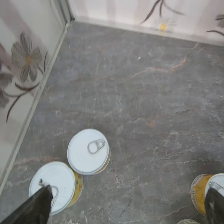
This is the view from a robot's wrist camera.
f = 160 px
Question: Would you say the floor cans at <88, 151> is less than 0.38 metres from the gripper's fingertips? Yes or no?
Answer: yes

